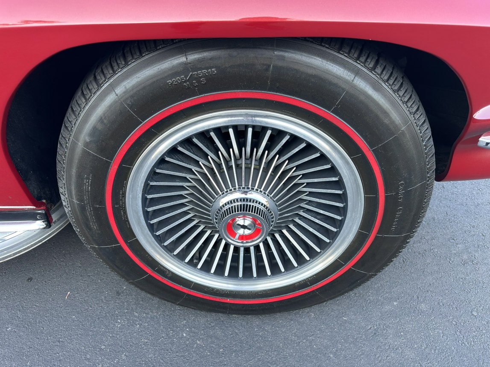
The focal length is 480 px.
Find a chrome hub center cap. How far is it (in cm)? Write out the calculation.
Location: (244, 216)
Edge pixels: (211, 216), (277, 215)
Apparent size = sqrt((277 - 211)^2 + (216 - 215)^2) = 66 px
Physical size: about 12.5 cm
Depth = focal length * physical size / apparent size = 480 * 12.5 / 66 = 90.9 cm
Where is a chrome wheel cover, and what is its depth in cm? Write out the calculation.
Location: (245, 199)
Edge pixels: (127, 197), (363, 201)
Apparent size = sqrt((363 - 127)^2 + (201 - 197)^2) = 236 px
Physical size: about 45.2 cm
Depth = focal length * physical size / apparent size = 480 * 45.2 / 236 = 91.9 cm
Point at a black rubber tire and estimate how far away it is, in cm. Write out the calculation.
Location: (248, 71)
Edge pixels: (60, 147), (433, 153)
Apparent size = sqrt((433 - 60)^2 + (153 - 147)^2) = 373 px
Physical size: about 63.3 cm
Depth = focal length * physical size / apparent size = 480 * 63.3 / 373 = 81.5 cm
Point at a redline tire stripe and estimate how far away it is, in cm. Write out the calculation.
Location: (242, 95)
Edge pixels: (107, 181), (383, 187)
Apparent size = sqrt((383 - 107)^2 + (187 - 181)^2) = 276 px
Physical size: about 47.4 cm
Depth = focal length * physical size / apparent size = 480 * 47.4 / 276 = 82.4 cm
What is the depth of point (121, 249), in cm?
94.5
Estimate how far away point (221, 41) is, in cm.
75.3
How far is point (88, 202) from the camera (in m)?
0.881
